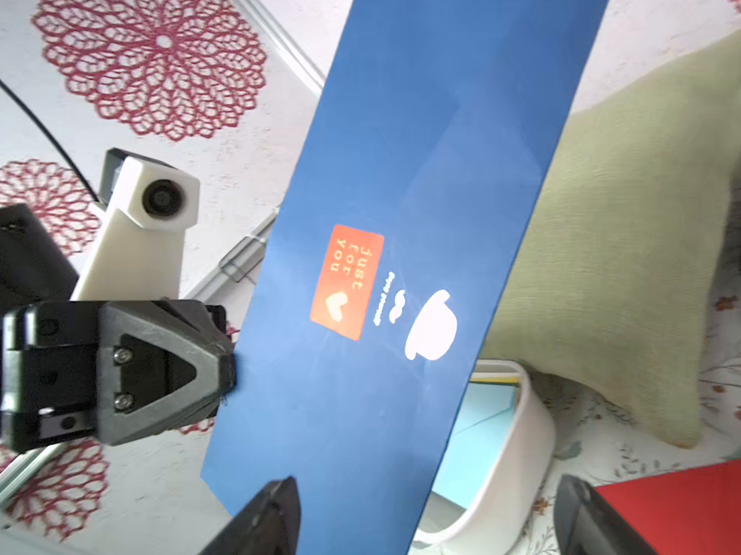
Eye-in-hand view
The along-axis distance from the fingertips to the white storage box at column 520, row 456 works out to 15.0 centimetres.
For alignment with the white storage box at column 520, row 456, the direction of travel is right.
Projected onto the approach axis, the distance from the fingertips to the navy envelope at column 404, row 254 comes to 6.0 centimetres.
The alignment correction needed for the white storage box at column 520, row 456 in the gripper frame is 7.3 centimetres to the right and 15.4 centimetres down.
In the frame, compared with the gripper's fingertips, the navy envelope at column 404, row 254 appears higher.
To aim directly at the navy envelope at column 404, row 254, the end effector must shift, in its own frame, up.
